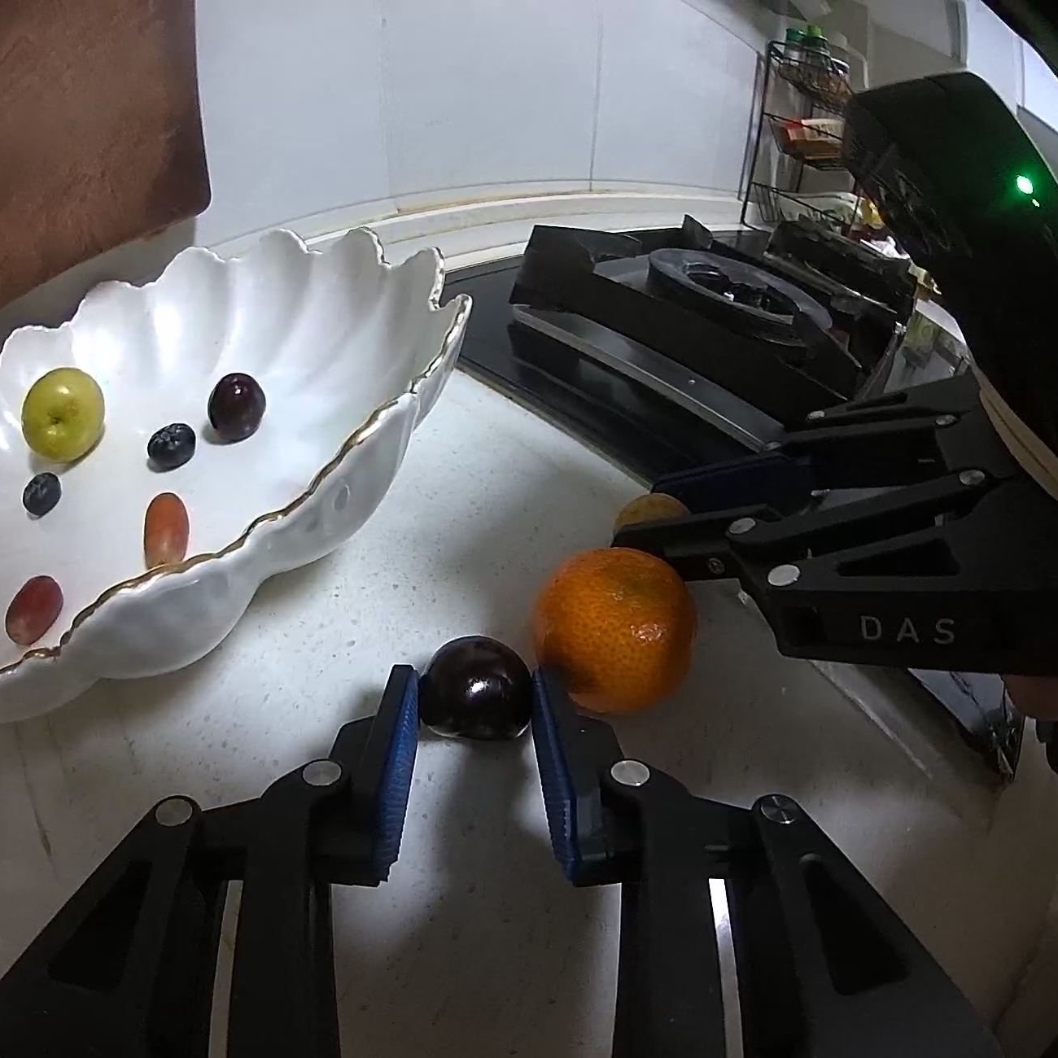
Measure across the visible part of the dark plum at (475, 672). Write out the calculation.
True span ≈ 2.6 cm
Endpoints: (475, 636), (475, 740)
Apparent span = 740 - 636 = 104 px
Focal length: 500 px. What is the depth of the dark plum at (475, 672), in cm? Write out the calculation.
Distance from the camera = focal length * true span / apparent span = 500 * 2.6 / 104 = 12.5 cm
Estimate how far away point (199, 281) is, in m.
0.234
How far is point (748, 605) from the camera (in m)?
0.155
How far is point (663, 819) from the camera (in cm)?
6.3
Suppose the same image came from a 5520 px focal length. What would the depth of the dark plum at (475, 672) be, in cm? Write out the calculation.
Distance from the camera = focal length * true span / apparent span = 5520 * 2.6 / 104 = 138.0 cm
